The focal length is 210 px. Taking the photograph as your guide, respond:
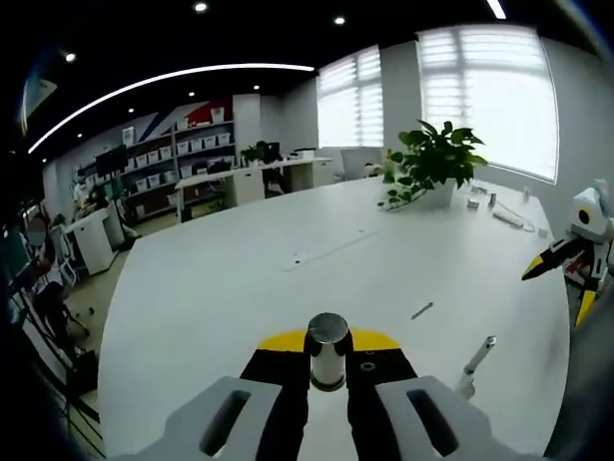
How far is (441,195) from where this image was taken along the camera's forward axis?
2.317 ft

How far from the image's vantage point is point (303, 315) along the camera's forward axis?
0.31 meters

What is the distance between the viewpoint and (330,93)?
3422 millimetres

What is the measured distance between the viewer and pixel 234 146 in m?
4.57

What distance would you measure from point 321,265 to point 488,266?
393 mm

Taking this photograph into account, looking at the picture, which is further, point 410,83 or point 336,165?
point 336,165

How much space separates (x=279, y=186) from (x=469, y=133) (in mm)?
3641

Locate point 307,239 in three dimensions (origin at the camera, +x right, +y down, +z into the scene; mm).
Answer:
(0, 25, 558)

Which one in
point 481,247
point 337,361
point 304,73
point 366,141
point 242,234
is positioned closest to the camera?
point 337,361

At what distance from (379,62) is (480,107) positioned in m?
1.71

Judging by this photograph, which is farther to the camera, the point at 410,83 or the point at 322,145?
the point at 322,145

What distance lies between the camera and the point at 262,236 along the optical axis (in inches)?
23.80

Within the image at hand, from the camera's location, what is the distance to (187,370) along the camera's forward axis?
0.21 meters

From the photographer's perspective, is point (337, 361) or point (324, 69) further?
point (324, 69)

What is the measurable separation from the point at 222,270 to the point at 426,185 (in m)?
0.69

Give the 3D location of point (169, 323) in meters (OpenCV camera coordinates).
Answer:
(-0.253, 0.163, 0.294)

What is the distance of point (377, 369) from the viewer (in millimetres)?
64

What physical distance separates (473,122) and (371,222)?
216.4 centimetres

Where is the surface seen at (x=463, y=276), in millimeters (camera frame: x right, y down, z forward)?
(316, 93, 334)

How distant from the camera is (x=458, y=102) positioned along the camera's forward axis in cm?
159.1

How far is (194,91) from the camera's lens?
3.89 m

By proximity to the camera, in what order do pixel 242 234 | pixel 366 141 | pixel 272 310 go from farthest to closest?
pixel 366 141
pixel 242 234
pixel 272 310

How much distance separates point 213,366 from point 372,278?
1.033 ft
